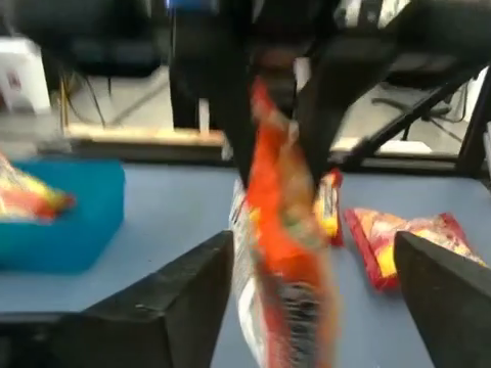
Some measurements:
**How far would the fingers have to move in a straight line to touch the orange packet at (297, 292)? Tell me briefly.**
About 17 millimeters straight-line.

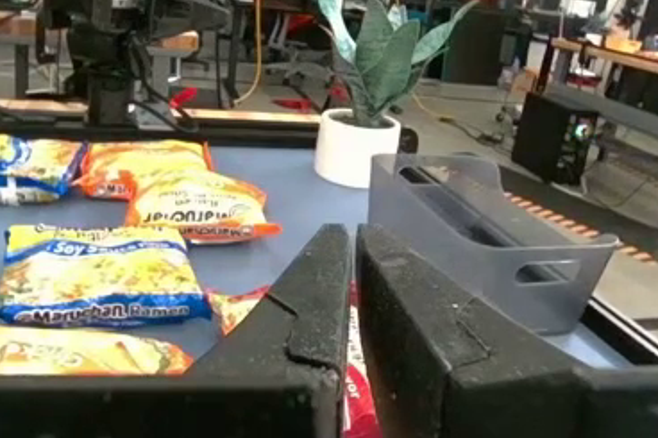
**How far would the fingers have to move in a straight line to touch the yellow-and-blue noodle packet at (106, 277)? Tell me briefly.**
About 310 millimeters straight-line.

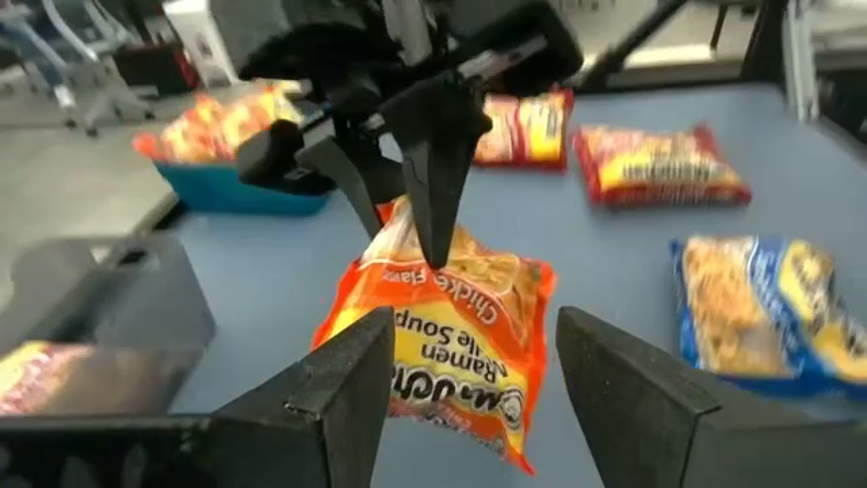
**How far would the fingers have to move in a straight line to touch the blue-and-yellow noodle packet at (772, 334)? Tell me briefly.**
About 246 millimeters straight-line.

